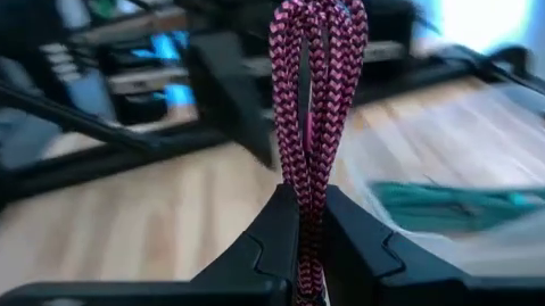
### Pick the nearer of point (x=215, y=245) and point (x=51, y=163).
point (x=215, y=245)

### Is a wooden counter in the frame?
Yes

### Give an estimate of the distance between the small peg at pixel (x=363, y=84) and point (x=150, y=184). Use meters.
Not found

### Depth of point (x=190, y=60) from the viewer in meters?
0.201

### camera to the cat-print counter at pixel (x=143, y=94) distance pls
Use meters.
Not found

